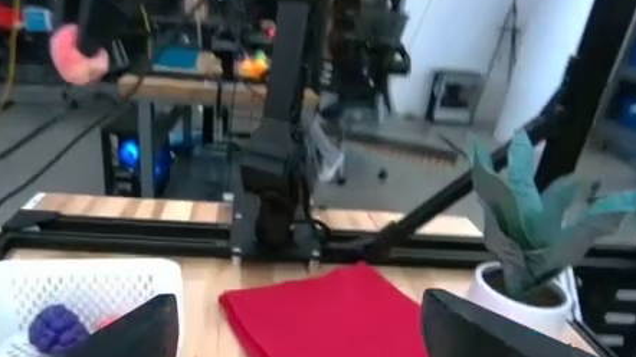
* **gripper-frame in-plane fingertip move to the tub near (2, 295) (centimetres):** 26.0 to the left and 16.0 down
